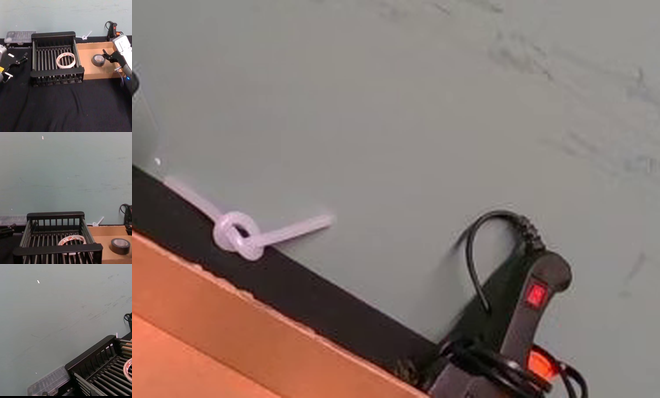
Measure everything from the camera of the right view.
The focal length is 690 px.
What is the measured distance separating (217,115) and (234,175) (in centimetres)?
3.5

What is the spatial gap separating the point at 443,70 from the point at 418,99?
0.75 inches

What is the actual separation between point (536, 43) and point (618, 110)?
0.165ft

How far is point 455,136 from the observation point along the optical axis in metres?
0.354

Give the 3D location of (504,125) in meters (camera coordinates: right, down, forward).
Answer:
(0.054, -0.036, 0.346)

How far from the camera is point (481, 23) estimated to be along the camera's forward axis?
0.330 metres

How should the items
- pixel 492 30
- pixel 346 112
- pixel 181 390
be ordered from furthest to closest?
pixel 346 112, pixel 492 30, pixel 181 390

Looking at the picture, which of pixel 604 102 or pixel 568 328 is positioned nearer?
pixel 604 102

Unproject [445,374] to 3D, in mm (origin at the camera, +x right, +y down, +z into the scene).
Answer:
(23, 81, 320)

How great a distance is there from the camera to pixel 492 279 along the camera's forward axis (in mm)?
379

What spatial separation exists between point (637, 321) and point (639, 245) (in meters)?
0.045

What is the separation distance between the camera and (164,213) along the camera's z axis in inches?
15.07

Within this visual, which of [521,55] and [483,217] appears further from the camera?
[483,217]

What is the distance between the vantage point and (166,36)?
36.9 centimetres

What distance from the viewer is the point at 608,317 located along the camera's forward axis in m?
0.375

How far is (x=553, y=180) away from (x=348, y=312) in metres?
0.135

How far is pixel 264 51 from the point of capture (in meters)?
0.359

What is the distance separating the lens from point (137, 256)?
0.300 metres

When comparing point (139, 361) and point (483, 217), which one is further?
point (483, 217)

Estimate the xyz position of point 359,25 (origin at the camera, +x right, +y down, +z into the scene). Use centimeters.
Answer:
(-1.8, -8.5, 34.3)

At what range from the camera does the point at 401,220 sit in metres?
0.379

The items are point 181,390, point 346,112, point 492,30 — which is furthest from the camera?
point 346,112

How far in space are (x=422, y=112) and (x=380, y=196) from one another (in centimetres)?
5.3
